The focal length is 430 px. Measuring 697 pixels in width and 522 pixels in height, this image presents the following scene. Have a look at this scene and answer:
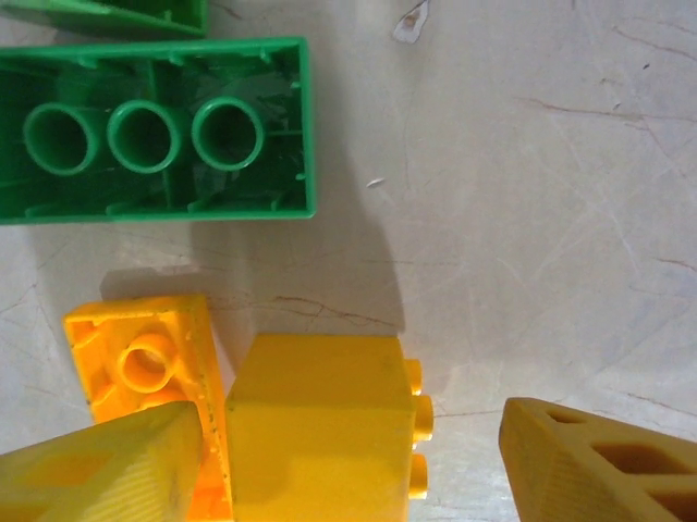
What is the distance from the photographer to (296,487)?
0.090 metres

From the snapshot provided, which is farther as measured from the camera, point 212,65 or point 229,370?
point 229,370

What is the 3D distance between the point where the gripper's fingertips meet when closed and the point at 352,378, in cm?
1.0

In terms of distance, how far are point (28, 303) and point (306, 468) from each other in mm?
86

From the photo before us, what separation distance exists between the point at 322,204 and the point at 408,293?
0.032 m

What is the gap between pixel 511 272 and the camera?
0.356 ft

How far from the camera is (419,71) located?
0.095 metres

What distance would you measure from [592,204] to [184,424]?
0.105 metres

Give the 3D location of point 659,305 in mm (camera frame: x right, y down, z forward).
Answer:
(82, 11, 110)

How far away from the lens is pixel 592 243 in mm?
106

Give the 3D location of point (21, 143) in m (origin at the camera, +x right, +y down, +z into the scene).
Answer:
(-0.064, -0.024, 0.085)

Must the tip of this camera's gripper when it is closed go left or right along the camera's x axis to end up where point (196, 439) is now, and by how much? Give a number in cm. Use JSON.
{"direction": "left", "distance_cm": 3.3}

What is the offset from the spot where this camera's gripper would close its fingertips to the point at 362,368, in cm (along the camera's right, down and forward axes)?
(0.3, -1.1, 0.5)

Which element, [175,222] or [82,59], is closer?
[82,59]

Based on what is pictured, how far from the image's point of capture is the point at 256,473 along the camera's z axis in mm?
89

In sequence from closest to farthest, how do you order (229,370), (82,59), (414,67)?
(82,59) < (414,67) < (229,370)

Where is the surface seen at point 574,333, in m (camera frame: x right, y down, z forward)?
(0.061, 0.019, 0.113)

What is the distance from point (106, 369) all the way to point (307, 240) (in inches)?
2.41

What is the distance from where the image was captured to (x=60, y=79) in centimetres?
8.6

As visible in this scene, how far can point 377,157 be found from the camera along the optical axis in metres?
0.101

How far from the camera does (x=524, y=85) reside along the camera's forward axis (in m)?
0.096

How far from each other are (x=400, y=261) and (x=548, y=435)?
0.166 ft

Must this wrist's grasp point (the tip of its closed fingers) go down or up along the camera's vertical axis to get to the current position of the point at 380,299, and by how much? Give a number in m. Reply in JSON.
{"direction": "up", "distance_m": 0.025}

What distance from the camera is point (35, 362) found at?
118 mm

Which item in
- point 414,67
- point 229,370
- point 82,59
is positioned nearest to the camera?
point 82,59

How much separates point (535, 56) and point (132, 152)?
88 millimetres

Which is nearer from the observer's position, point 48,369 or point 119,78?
point 119,78
